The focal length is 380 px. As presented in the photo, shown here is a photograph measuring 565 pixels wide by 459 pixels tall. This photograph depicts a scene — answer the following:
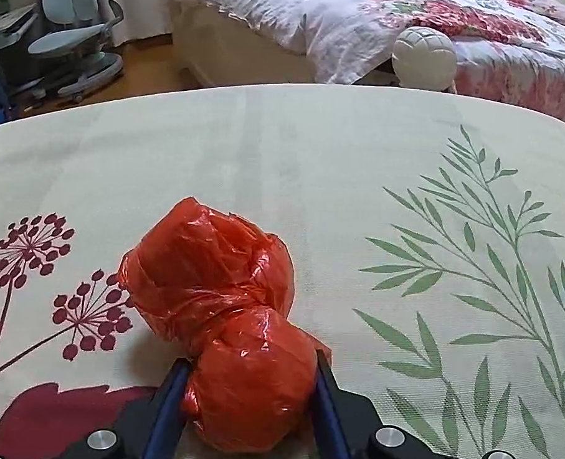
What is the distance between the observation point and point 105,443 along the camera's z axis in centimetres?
6.4

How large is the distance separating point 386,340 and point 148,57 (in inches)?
100.88

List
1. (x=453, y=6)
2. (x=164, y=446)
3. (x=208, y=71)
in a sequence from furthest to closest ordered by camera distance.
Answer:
(x=208, y=71) > (x=453, y=6) > (x=164, y=446)

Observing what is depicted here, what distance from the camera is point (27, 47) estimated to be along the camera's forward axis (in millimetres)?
1874

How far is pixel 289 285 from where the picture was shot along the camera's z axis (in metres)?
0.12

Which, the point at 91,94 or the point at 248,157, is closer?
the point at 248,157

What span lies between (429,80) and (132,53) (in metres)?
2.44

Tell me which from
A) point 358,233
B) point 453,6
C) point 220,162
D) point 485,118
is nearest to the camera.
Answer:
point 358,233

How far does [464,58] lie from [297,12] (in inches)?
11.29

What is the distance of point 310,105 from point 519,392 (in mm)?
219

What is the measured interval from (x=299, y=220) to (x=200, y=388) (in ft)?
0.33

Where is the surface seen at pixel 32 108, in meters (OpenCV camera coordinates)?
(-1.398, -0.744, 1.772)

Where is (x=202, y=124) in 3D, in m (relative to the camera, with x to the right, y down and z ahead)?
(-0.052, -0.070, 0.243)

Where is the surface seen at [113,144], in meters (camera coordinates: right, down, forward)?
(-0.110, -0.059, 0.231)

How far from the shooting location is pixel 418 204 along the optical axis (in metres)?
0.19

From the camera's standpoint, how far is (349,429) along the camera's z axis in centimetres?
7.5

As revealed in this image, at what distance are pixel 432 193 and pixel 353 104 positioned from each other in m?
0.10

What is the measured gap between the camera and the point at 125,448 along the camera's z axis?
0.07 metres

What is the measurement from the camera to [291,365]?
0.304 feet

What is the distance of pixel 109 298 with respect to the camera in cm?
14.3

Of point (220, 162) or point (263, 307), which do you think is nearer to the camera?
point (263, 307)

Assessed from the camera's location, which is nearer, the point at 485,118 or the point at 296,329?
the point at 296,329

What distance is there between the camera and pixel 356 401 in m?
0.09
